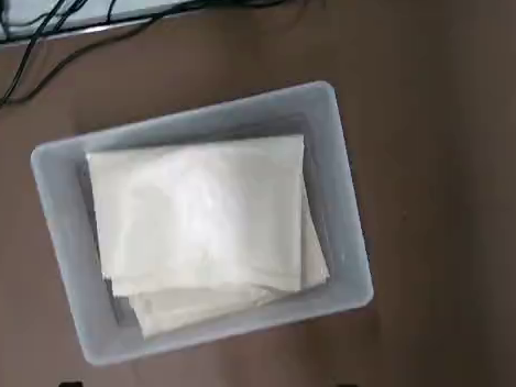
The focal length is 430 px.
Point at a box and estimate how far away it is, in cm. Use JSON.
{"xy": [305, 109], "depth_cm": 52.5}
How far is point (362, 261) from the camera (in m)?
0.470
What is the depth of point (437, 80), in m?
0.542
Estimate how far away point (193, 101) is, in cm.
54.9
